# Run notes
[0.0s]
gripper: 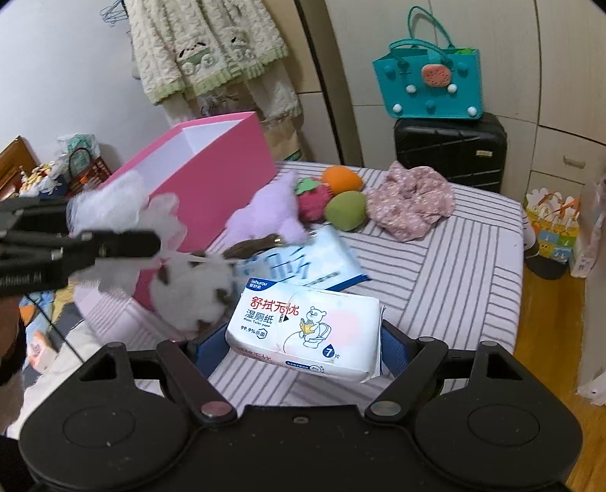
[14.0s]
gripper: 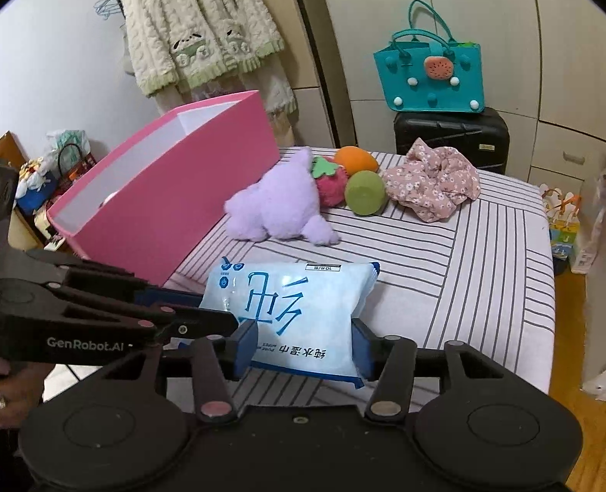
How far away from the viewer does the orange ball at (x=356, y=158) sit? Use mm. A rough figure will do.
about 306 mm

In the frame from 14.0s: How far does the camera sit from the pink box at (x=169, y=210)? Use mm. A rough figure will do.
about 271 mm

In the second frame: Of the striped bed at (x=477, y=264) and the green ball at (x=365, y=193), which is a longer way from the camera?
the green ball

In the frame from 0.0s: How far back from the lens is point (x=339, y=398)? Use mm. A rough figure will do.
about 194 mm

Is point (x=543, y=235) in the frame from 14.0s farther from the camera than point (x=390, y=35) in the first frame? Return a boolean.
false

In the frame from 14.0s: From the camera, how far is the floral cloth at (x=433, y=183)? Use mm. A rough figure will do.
about 246 mm

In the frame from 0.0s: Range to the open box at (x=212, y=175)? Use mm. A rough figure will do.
about 341 mm

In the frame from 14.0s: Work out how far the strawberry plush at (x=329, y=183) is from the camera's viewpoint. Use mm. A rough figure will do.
about 278 mm

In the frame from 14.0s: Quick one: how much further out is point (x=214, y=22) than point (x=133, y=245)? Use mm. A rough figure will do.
about 520 mm

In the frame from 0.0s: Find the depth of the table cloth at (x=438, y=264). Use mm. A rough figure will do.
about 256 mm

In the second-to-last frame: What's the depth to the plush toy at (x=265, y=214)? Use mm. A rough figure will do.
about 300 mm

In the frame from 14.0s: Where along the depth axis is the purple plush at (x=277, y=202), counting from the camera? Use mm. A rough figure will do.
about 259 mm

